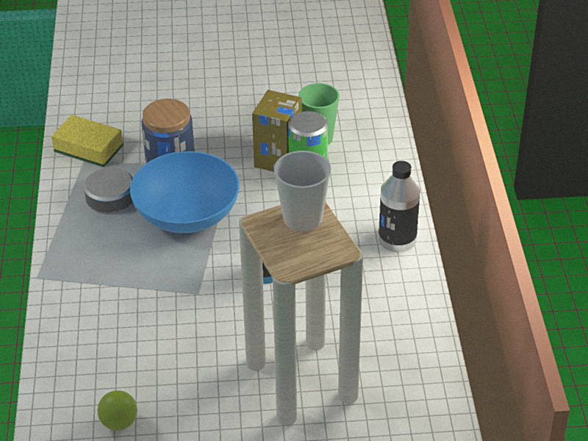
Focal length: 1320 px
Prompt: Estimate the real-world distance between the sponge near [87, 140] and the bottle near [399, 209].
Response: roughly 0.58 m

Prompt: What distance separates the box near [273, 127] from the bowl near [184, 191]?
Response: roughly 0.19 m

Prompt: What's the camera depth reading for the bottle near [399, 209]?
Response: roughly 2.09 m

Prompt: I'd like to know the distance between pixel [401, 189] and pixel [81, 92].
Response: roughly 0.72 m

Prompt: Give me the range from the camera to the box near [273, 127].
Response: roughly 2.23 m

